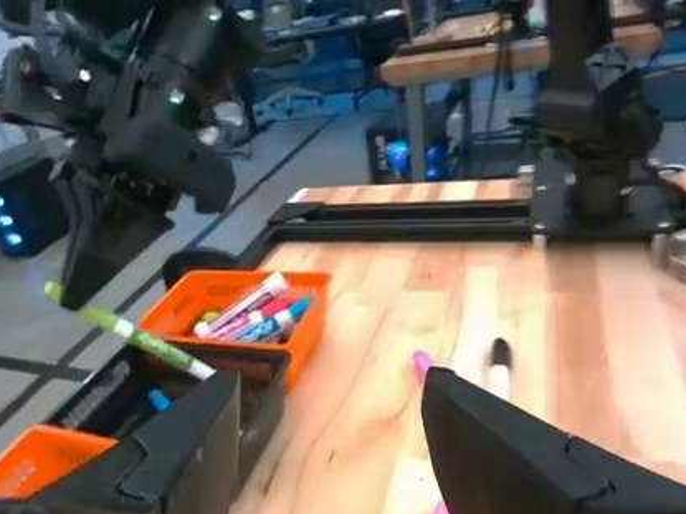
To keep the part of the orange bin at [207, 290] in the shot while discarding one half, left or right, which half goes?
=> right
Moving the orange bin at [207, 290] which way, left or right, would make it less off-centre in the picture?
=> right
